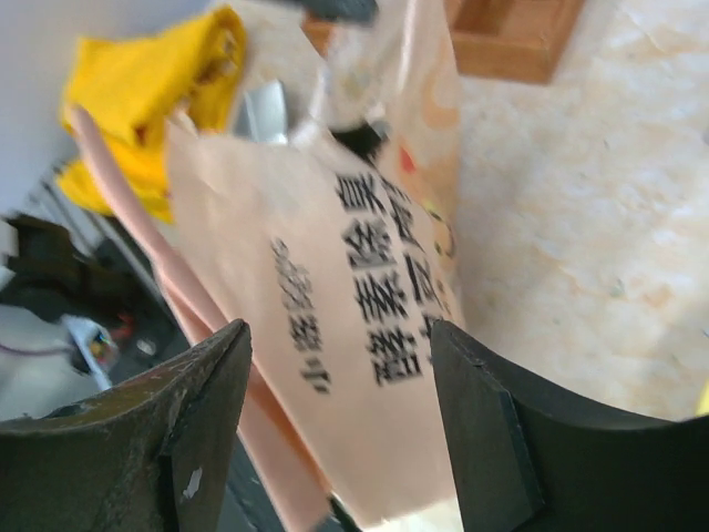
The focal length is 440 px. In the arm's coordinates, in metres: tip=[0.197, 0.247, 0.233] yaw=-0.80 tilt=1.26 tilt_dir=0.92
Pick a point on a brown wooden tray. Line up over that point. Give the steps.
Brown wooden tray: pixel (505, 39)
Where the gripper would land: (384, 348)
Error right in the image: about 0.070 m
Error up in the image: about 0.266 m
Image right, in the arm's axes = (cos(yaw), sin(yaw)) = (cos(-0.80), sin(-0.80)) = (0.697, -0.717)
Image up, in the arm's axes = (-sin(yaw), cos(yaw)) = (0.717, 0.697)
Move = error right * image right + error up * image up = 0.070 * (0.697, -0.717) + 0.266 * (0.717, 0.697) = (0.240, 0.135) m
Goal = tip + move = (0.197, 0.247) + (0.240, 0.135) = (0.437, 0.382) m
Length of the move = sqrt(0.240^2 + 0.135^2) = 0.275 m
Lined up already (within 0.02 m)? 0.275 >= 0.02, so no
